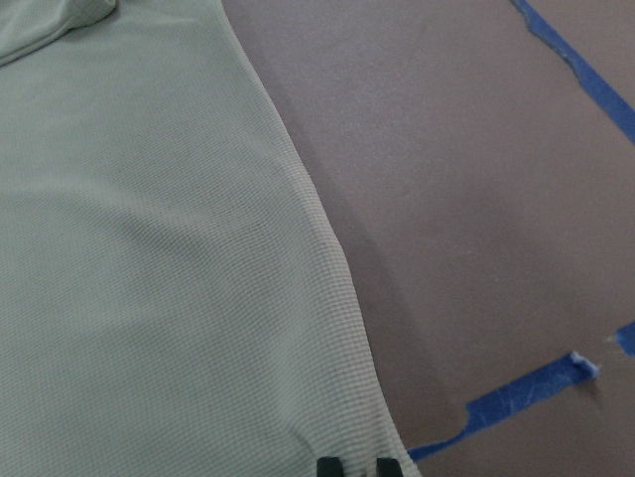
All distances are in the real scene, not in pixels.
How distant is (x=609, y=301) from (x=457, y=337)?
0.187ft

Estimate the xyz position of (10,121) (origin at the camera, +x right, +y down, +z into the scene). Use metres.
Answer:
(-0.195, -0.073, 0.290)

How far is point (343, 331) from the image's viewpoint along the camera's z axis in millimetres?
172

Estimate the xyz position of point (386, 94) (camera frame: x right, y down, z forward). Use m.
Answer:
(0.034, -0.071, 0.230)

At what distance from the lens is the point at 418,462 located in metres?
0.165

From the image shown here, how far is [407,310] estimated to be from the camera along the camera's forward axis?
187 millimetres

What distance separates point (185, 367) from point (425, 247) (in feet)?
0.377

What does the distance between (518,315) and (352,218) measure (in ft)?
0.261

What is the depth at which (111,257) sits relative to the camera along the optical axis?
0.230 metres

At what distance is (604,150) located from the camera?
0.633ft

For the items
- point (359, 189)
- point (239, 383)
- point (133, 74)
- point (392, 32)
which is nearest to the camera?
point (239, 383)

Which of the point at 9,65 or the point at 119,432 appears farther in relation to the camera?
the point at 9,65

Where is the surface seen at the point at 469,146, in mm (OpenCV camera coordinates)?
(69, -41, 209)

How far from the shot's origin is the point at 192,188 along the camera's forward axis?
23.5 centimetres

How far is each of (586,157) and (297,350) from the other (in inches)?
5.72

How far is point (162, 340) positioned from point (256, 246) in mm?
59

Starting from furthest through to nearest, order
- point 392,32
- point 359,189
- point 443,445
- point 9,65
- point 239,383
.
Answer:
point 9,65, point 392,32, point 359,189, point 239,383, point 443,445

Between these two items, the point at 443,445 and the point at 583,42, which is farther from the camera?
the point at 583,42

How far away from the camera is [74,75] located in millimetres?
291

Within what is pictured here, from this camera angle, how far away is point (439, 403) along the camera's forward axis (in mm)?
171

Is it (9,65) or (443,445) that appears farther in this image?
(9,65)

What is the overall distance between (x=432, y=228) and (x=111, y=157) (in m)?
0.179

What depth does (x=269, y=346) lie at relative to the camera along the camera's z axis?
0.625 ft
